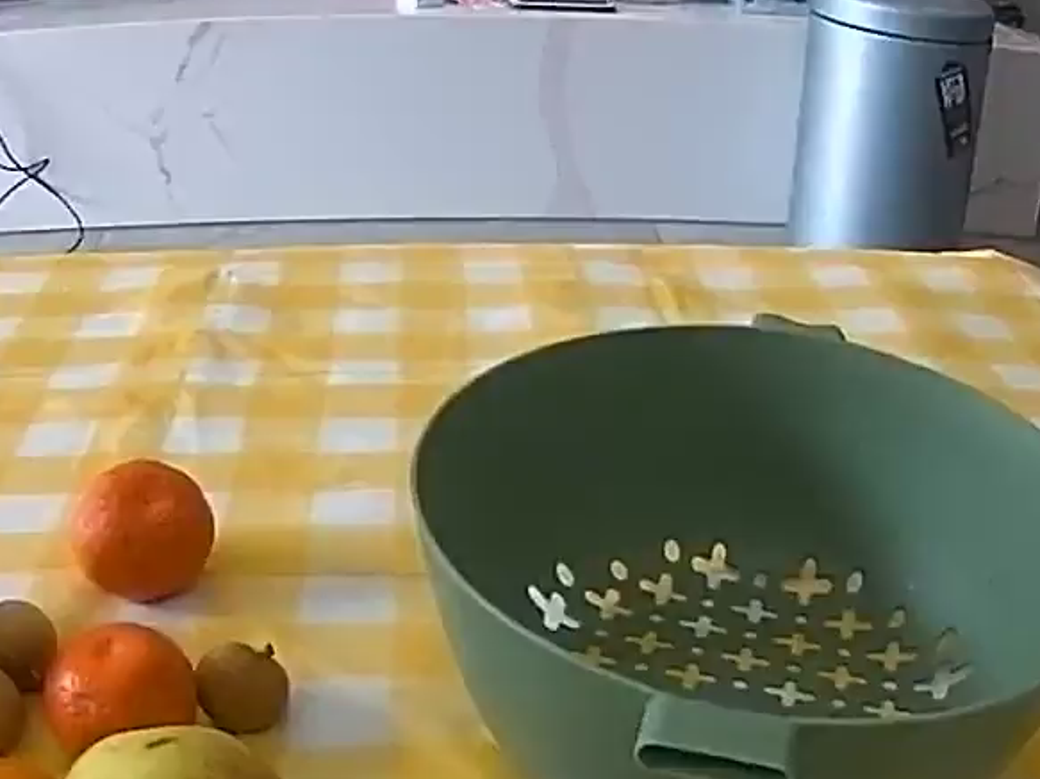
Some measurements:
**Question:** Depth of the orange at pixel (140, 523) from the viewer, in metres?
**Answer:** Around 0.432 m

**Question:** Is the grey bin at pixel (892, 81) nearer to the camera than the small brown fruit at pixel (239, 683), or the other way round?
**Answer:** The small brown fruit

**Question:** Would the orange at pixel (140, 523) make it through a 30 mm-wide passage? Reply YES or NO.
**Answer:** NO

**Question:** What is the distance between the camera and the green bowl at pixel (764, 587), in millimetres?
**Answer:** Around 452 mm

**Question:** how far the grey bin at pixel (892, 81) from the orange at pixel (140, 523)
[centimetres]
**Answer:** Around 143.8 cm

